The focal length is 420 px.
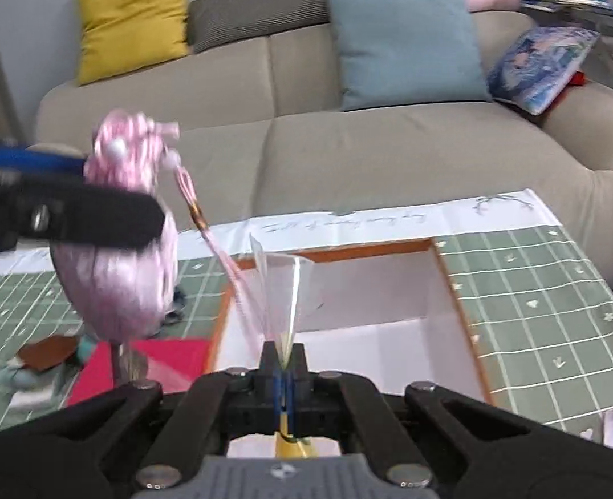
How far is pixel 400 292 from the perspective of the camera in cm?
46.0

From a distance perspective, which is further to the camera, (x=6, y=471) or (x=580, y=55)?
(x=580, y=55)

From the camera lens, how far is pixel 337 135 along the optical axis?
978 millimetres

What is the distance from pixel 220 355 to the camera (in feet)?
1.160

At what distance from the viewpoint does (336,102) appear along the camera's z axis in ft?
4.086

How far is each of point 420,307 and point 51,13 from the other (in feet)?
5.696

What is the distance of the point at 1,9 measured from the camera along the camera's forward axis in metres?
1.265

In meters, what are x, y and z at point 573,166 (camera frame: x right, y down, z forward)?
(0.562, -0.173, 0.761)

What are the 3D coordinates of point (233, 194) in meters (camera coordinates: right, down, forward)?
(-0.147, -0.112, 0.856)

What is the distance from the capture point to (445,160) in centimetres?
81.4

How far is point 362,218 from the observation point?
0.693 meters

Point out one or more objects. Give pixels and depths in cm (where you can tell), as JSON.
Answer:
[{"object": "green grid tablecloth", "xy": [549, 290], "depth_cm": 48.0}, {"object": "clear plastic packet", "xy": [284, 290]}, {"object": "beige sofa", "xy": [406, 147], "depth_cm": 86.8}, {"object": "red box", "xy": [173, 364], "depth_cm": 32.4}, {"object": "open orange box", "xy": [458, 307], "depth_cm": 33.5}]

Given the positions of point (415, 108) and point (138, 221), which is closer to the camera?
point (138, 221)

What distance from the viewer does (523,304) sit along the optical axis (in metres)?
0.471

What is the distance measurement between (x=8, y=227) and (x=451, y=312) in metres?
0.346

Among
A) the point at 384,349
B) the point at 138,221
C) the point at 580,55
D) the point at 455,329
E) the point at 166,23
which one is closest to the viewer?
the point at 138,221

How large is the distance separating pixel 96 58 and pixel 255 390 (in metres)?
1.533

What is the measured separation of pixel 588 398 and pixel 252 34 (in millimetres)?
1317
